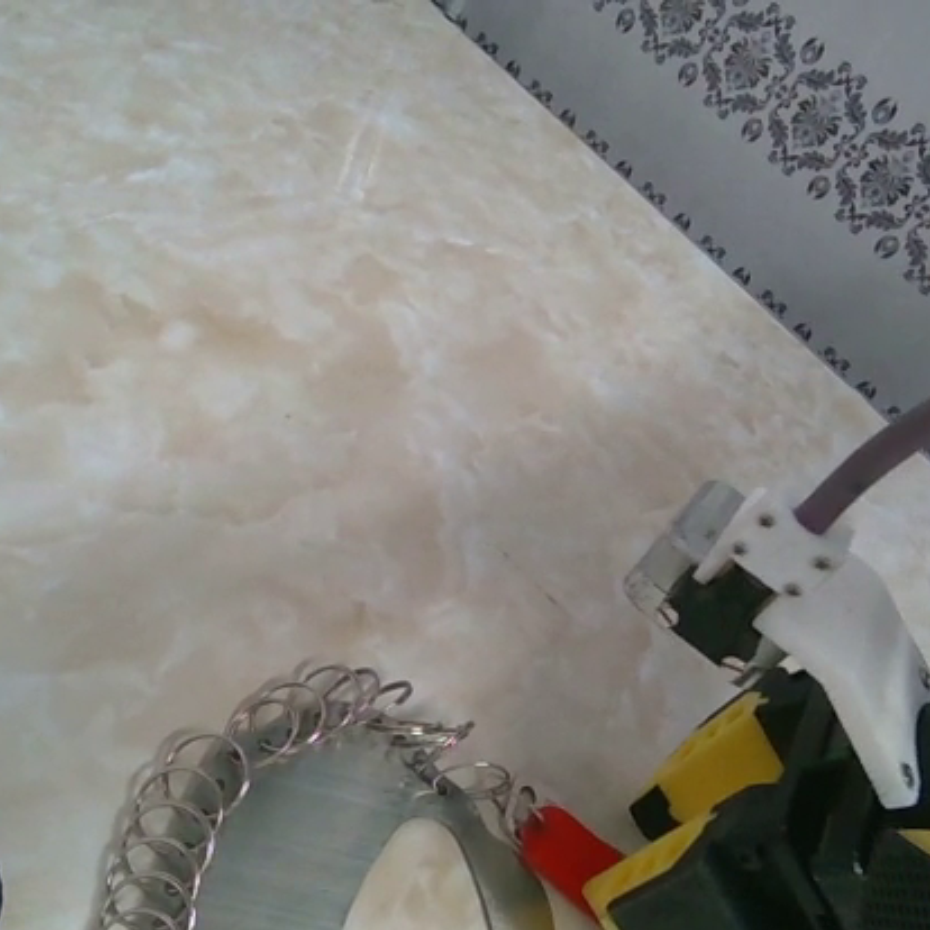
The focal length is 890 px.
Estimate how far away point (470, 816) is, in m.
0.27
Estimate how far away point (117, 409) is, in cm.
30.3
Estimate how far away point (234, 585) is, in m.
0.28
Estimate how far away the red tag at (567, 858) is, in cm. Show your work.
True span ≈ 2.0 cm
Edge pixels: (548, 884), (589, 831)
Span in pixels = √((589 - 548)² + (884 - 831)²) = 67 px
Distance from the camera = focal length · true span / span in pixels = 890 · 2.0 / 67 = 26.6 cm
